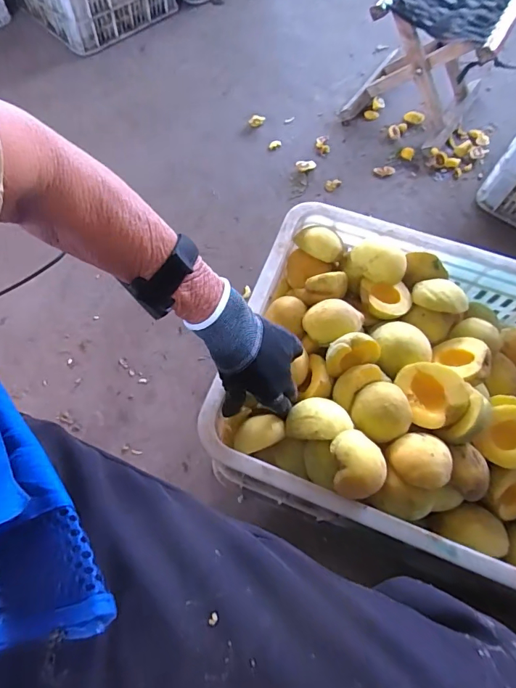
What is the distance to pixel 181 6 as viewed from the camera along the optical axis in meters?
1.158

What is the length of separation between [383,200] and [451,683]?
0.873 meters

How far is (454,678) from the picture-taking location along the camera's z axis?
9.14 inches

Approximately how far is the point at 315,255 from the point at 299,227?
0.051 meters

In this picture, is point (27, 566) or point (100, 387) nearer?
point (27, 566)

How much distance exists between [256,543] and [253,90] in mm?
1110

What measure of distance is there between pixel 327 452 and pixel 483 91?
1118mm

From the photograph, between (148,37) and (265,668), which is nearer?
(265,668)

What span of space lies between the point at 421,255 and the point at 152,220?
0.383 m

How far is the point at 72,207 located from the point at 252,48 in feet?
3.633

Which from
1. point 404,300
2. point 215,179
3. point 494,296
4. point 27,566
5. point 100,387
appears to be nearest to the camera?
point 27,566

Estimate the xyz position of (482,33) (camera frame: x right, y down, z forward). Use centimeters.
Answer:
(41.6, -57.7, 78.0)

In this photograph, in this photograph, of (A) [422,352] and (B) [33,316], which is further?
(B) [33,316]

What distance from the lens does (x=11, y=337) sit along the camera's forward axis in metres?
0.746

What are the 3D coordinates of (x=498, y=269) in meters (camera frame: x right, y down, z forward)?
(0.302, -0.096, 0.553)

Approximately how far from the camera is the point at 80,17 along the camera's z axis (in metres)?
0.980

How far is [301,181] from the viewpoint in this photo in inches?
36.83

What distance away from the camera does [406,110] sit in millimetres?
1048

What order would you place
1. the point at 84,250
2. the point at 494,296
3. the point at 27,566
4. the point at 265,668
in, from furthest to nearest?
1. the point at 494,296
2. the point at 84,250
3. the point at 27,566
4. the point at 265,668

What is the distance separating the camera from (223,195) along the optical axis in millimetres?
906

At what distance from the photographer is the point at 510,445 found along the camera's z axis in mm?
460

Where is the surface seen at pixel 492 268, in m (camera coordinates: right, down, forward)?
(0.296, -0.097, 0.554)

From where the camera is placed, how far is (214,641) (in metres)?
0.242
